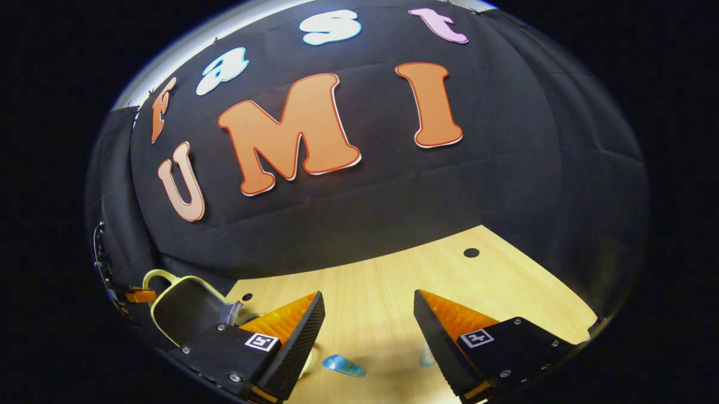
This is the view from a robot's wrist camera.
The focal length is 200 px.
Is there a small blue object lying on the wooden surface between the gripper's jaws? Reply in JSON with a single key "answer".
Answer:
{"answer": "yes"}
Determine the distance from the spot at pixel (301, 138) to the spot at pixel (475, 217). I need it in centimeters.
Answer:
63.4cm
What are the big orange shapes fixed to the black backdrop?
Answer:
They are large decorative letters.
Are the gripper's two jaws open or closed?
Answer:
The gripper's jaws are open, with a gap between them.
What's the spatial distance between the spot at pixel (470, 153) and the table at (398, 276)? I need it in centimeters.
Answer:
47.7cm
